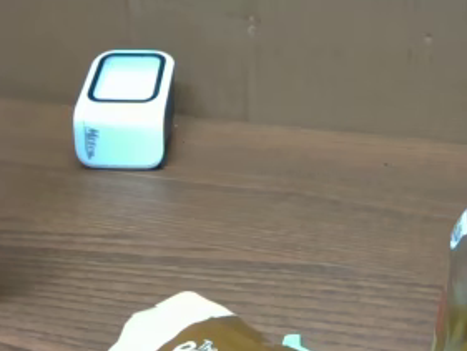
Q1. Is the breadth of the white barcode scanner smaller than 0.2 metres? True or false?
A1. true

